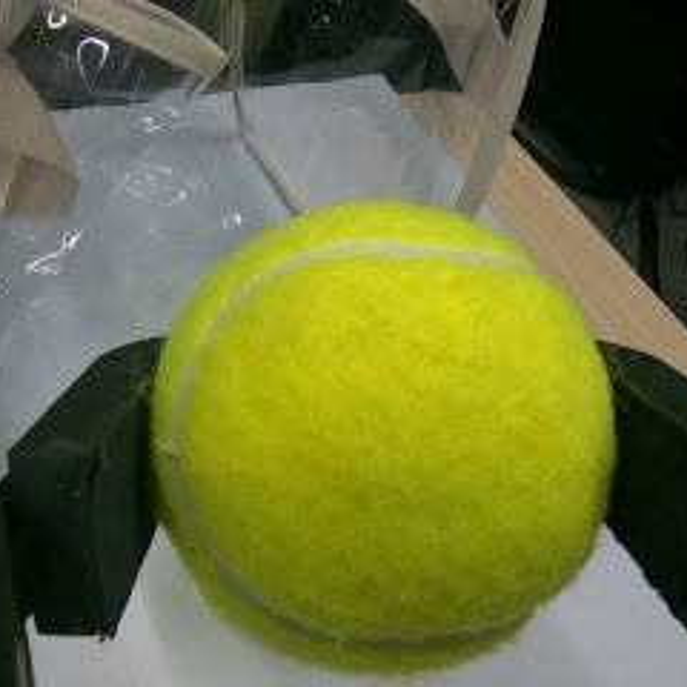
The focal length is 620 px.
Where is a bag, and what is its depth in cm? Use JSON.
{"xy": [87, 216], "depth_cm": 35.7}
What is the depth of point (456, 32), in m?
0.251
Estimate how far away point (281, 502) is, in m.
0.072
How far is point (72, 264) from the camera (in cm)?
33.5
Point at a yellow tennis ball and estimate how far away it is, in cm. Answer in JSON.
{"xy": [382, 436], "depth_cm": 7.0}
